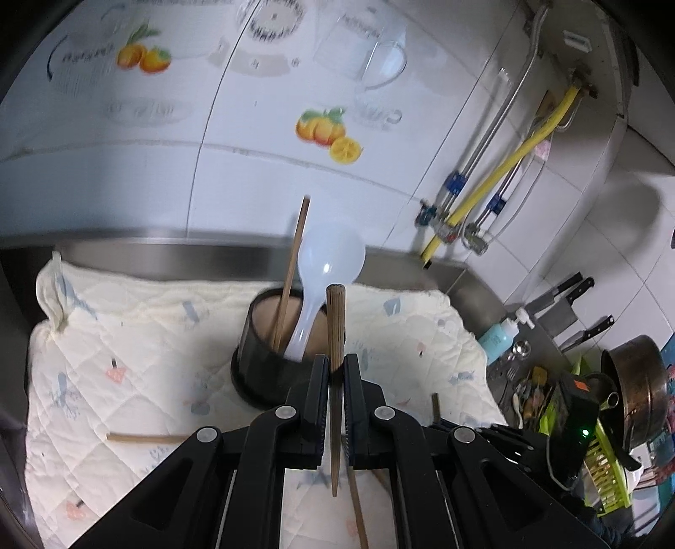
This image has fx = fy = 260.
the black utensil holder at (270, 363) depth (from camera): 22.7 centimeters.
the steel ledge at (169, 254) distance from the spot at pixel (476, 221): 55.4 centimeters.
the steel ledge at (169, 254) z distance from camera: 26.3 centimeters.
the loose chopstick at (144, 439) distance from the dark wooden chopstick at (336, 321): 25.3 centimeters.
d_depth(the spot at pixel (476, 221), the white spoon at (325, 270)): 20.0 centimeters.
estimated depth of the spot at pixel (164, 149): 19.8 centimeters.
